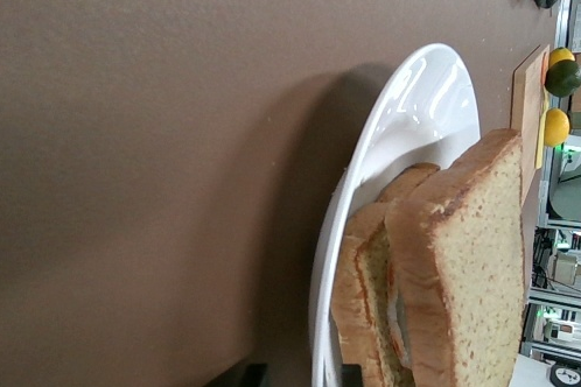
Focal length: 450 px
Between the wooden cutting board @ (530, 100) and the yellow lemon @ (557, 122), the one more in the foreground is the wooden cutting board.
